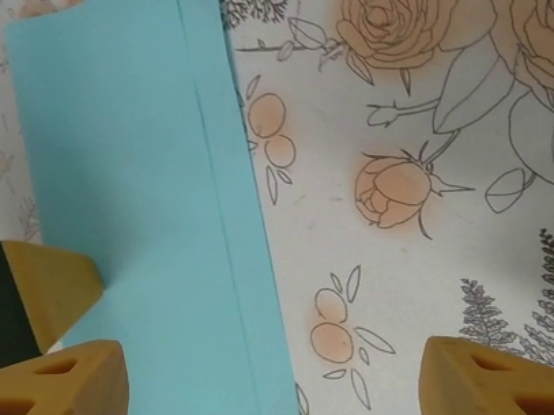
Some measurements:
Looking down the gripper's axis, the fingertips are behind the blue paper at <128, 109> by 9.8 cm.
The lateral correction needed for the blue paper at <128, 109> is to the left.
